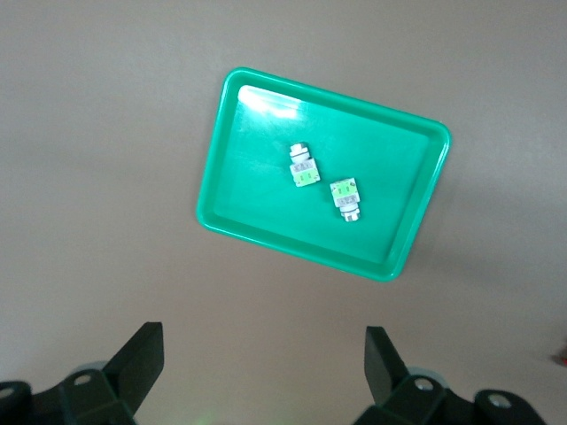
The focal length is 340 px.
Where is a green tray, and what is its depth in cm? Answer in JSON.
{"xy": [394, 150], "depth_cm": 51.9}
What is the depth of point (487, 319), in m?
0.568
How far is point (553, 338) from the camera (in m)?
0.565
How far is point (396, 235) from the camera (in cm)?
54.7
